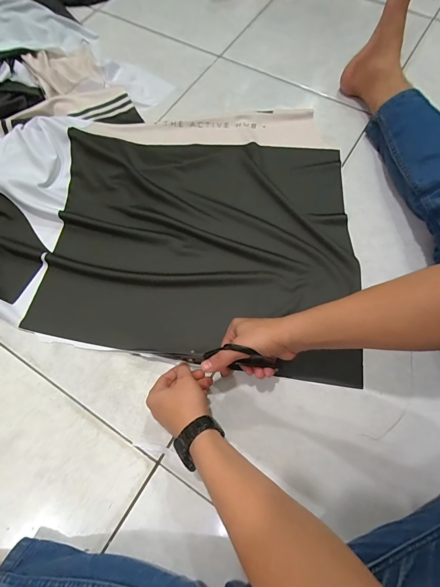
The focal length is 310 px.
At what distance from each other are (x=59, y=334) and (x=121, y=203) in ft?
0.86

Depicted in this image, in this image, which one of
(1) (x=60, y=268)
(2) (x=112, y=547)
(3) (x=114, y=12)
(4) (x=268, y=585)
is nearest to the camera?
(4) (x=268, y=585)

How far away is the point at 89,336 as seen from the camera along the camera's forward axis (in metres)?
0.51

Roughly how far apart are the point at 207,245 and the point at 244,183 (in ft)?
0.48

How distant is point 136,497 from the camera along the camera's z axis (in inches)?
16.66

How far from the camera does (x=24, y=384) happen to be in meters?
0.48

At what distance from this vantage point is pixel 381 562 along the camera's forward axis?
1.025 feet

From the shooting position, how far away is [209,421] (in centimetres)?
37.7

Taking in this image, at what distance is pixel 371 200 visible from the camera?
580mm

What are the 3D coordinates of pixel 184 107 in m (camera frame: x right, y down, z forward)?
(-0.079, -0.417, 0.692)

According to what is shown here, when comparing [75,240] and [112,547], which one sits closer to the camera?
[112,547]

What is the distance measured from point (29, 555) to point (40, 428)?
5.80 inches

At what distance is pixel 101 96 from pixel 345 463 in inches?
33.42

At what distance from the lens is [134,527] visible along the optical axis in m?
0.41

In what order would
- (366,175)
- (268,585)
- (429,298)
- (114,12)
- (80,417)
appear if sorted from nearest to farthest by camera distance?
1. (268,585)
2. (429,298)
3. (80,417)
4. (366,175)
5. (114,12)

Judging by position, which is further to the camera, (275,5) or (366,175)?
(275,5)

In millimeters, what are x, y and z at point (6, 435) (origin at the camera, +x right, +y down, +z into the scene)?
(-308, 205, 446)

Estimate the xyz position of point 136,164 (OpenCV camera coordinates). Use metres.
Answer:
(-0.161, -0.249, 0.596)

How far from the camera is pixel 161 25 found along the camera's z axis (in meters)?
0.80

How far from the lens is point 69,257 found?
54.9cm

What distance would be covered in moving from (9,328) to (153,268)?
256 mm

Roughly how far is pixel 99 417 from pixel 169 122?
0.59 m

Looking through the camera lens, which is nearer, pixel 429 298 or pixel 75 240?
pixel 429 298
